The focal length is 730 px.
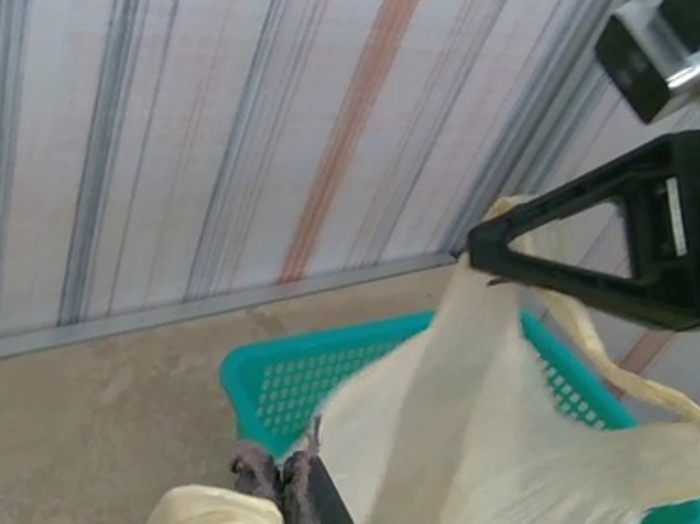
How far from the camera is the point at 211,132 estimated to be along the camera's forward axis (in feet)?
2.098

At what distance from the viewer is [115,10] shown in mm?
506

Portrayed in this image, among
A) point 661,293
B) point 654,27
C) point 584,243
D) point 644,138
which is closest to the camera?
point 661,293

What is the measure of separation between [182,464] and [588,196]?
17.28 inches

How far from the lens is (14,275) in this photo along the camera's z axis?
1.988 ft

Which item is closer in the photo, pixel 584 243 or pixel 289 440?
pixel 289 440

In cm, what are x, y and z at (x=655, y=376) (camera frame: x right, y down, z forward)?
(34.8, 13.0, 88.2)

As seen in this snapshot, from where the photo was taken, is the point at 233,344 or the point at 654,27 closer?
the point at 654,27

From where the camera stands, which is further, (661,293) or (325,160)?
(325,160)

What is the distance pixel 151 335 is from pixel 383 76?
1.116ft

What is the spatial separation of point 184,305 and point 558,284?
1.817 ft

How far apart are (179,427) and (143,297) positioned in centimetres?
16.3

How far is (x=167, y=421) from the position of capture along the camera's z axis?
2.029 ft

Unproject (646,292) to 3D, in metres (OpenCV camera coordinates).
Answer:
(0.093, 0.009, 0.241)

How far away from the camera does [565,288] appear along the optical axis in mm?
261

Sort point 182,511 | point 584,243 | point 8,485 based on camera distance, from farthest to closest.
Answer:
point 584,243 > point 8,485 > point 182,511

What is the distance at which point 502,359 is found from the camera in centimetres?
29.9

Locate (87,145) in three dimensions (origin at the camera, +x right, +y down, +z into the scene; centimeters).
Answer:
(-21.1, -9.3, 56.6)

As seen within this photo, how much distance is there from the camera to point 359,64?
69.5 centimetres

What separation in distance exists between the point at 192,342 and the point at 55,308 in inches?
5.24

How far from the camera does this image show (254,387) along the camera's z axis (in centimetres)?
58.0

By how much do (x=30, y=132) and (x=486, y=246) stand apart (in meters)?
0.395

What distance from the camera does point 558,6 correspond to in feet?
2.688
